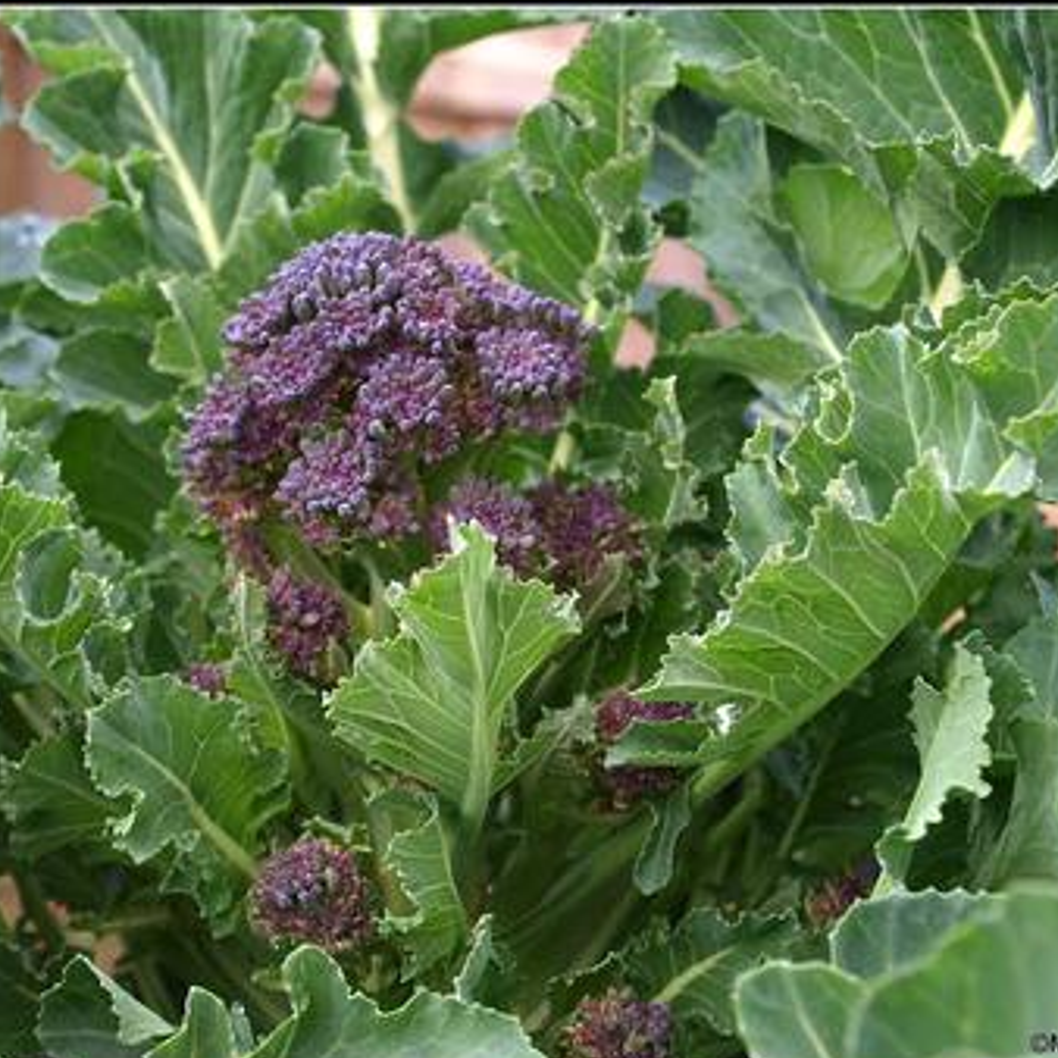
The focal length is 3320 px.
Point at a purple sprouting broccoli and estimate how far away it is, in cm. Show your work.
Location: (370, 386)
Edges: (186, 471), (561, 305)
Apparent span = √((561 − 186)² + (471 − 305)²) = 410 px
Real span ≈ 10.1 cm
Depth = focal length × real span ÷ apparent span = 3320 × 10.1 ÷ 410 = 81.8 cm
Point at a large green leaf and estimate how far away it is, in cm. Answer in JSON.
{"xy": [871, 518], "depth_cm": 76.0}
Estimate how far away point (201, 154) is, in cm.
103.2
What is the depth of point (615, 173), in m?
0.91
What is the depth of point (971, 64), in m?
0.96
